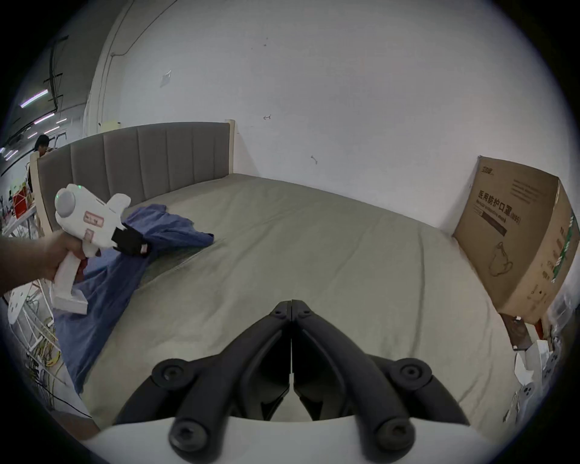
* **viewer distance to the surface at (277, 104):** 32.7 in.
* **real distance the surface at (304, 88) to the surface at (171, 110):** 54.1 in.
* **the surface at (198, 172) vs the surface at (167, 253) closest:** The surface at (167, 253).
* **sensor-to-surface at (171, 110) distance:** 44.9 in.
